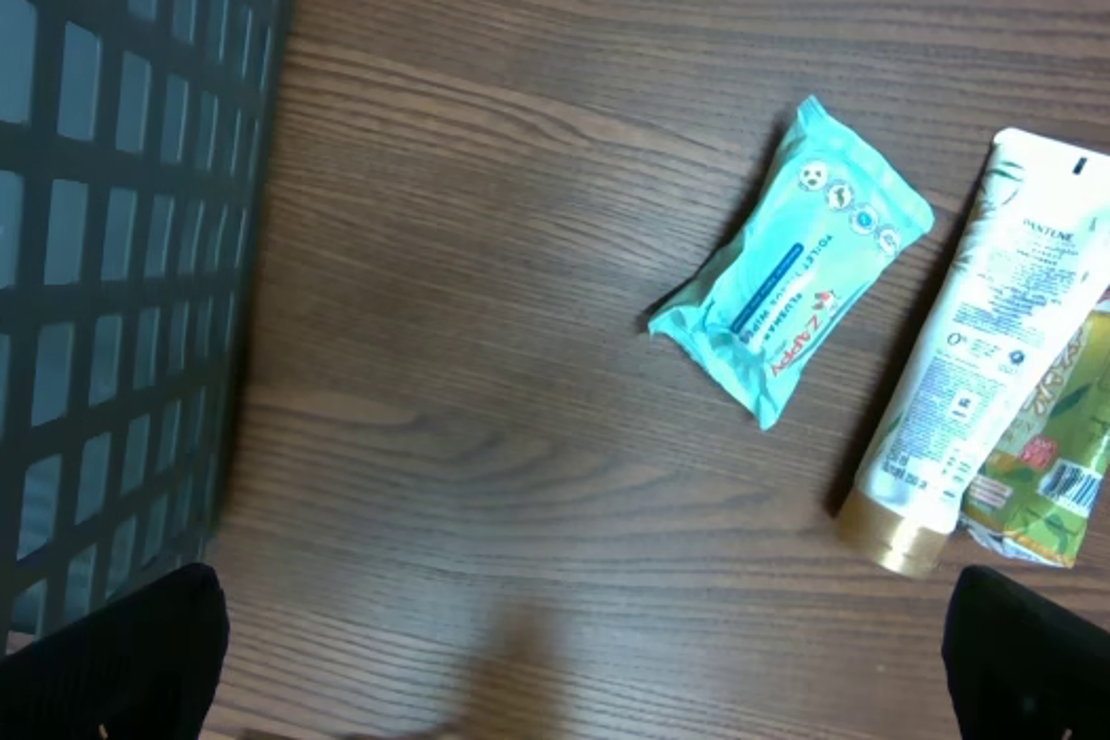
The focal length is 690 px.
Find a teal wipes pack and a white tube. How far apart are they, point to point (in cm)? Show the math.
Teal wipes pack: pixel (840, 213), depth ≈ 30.4 cm
White tube: pixel (1070, 203), depth ≈ 30.8 cm
Offset in the image plane ≈ 10.7 cm
Depth offset = 30.8 - 30.4 = 0.4 cm
Straight-line distance = √(offset in the image plane² + depth offset²) = √(10.7² + 0.4²) = 10.7 cm
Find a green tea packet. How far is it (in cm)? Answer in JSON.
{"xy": [1032, 490], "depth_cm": 30.3}
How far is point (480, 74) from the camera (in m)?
0.324
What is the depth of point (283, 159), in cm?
33.0
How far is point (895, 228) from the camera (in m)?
0.309
